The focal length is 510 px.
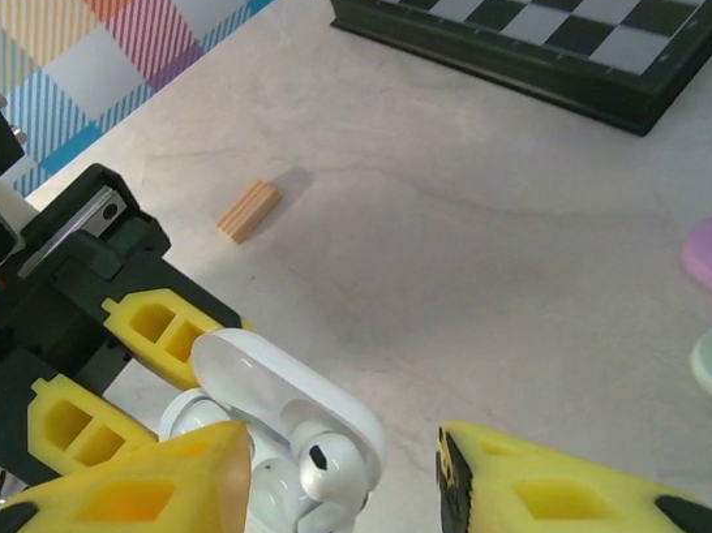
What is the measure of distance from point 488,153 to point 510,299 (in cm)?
13.4

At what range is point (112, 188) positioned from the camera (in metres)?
0.170

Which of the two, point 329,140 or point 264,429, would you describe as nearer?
point 264,429

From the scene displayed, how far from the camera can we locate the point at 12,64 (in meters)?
0.549

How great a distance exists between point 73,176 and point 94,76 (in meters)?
0.138

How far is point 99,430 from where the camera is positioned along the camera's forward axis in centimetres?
13.5

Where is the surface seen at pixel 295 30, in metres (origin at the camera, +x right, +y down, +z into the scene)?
(-0.071, -0.278, 0.592)

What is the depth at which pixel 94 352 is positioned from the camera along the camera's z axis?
0.582 ft

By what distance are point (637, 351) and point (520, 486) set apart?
294 millimetres

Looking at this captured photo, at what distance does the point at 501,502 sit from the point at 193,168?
510 millimetres

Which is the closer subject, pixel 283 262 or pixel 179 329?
pixel 179 329

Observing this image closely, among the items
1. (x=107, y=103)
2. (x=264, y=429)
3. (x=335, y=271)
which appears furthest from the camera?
(x=107, y=103)

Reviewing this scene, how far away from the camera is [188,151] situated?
536 millimetres

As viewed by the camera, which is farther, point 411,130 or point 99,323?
point 411,130

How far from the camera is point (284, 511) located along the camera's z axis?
0.126 metres

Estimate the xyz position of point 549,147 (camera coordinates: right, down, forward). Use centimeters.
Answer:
(15.4, -9.5, 41.3)

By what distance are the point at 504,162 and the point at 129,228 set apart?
0.320m

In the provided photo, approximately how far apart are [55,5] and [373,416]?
0.627m

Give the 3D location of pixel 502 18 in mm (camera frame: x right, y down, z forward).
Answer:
(127, -215, 442)

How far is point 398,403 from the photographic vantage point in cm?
34.5

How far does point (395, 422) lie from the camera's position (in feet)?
1.112

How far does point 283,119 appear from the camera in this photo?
1.703 ft

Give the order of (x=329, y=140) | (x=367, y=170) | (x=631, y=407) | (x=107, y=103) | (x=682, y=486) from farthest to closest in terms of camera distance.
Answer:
(x=107, y=103)
(x=329, y=140)
(x=367, y=170)
(x=631, y=407)
(x=682, y=486)
